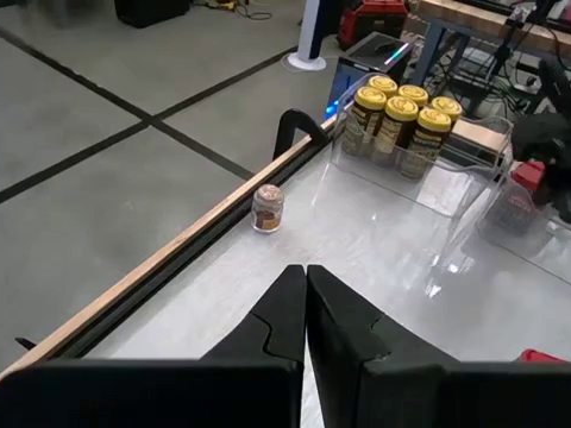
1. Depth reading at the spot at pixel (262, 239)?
1.7 ft
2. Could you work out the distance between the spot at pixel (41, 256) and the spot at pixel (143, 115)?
3.5 ft
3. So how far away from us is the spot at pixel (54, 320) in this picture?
4.2 ft
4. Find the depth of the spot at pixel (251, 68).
9.3 ft
